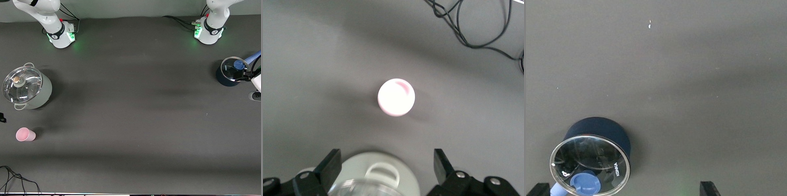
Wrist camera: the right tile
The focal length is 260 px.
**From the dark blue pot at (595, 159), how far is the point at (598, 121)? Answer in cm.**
8.8 centimeters.

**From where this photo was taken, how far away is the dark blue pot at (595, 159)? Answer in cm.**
51.8 centimeters.

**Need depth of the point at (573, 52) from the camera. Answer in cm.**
51.5 centimeters.

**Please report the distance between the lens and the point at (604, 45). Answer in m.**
0.511 meters.

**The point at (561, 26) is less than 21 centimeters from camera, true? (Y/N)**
N.

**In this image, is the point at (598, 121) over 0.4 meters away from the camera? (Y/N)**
Y.

